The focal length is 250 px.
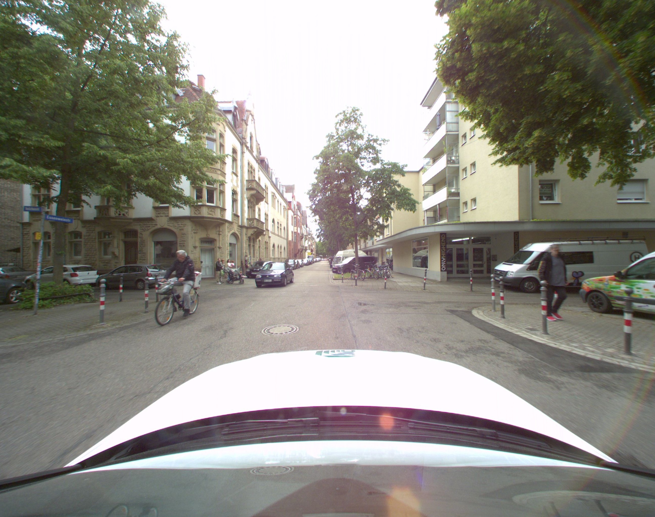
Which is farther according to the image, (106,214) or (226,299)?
(106,214)

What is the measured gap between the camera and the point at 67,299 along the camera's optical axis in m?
8.60

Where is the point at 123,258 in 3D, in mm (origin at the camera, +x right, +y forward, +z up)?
(-15787, 18526, -121)

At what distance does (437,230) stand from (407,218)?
56.9 ft

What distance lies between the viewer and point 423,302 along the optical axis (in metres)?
8.01

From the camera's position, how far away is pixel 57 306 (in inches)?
316

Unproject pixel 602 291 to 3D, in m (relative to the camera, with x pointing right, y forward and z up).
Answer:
(7.22, 6.55, -0.90)

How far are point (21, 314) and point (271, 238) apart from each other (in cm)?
2811

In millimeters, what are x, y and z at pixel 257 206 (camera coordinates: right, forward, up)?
(-8259, 26978, 5514)

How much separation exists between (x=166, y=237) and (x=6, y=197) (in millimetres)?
18695

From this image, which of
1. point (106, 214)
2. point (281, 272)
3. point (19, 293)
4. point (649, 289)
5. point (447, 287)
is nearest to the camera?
point (649, 289)

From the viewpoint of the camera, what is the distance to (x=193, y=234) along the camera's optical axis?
698 inches

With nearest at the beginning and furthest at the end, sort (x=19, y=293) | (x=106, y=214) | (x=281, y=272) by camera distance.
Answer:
(x=19, y=293) < (x=281, y=272) < (x=106, y=214)

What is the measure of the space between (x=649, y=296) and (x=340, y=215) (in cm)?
2011

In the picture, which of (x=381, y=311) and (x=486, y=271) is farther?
(x=486, y=271)

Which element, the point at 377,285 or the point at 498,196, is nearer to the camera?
the point at 377,285

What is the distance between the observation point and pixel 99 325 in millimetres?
5650

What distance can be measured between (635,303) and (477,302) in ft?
11.0

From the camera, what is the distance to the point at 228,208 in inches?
779

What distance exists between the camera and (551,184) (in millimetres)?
14926

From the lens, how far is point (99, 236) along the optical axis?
61.4 ft

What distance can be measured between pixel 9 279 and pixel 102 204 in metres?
12.4

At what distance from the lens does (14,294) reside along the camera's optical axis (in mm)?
8943
